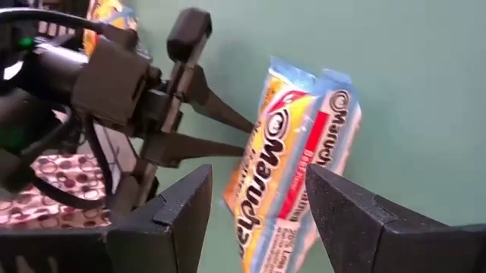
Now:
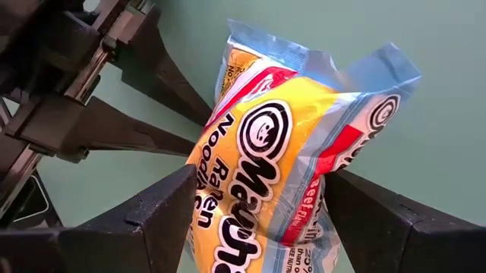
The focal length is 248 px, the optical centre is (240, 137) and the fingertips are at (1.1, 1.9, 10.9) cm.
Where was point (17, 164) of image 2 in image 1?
[146, 171]
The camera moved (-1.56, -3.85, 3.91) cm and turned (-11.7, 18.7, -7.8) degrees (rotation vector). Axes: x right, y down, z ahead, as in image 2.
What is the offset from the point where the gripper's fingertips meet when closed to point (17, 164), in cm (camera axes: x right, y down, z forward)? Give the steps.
Same point in image 1: (146, 171)
Lens distortion: small
Corrected for the turn = (146, 171) rotated by (11.7, -18.7, 7.8) degrees = (35, 99)
Disparity in y = 99 − 164 = -65 px
Pixels from centre = 99 − 137 = -38 px
Depth = (focal length × move down − pixels from centre × move ahead) ÷ disparity = (248 × (-3.85) − (-38) × 3.91) ÷ (-65) = (-954.8 − (-148.58)) ÷ (-65) = -806.22 ÷ (-65) = 12.4 cm
Right of the camera ≈ -11.3 cm
Down from the camera ≈ 1.4 cm
From the fingertips = (right, down, depth) − fingertips = (-11.3, 1.4, 12.4) − (1.1, 1.9, 10.9) = (-12.4, -0.5, 1.5) cm
Between the fingers? no
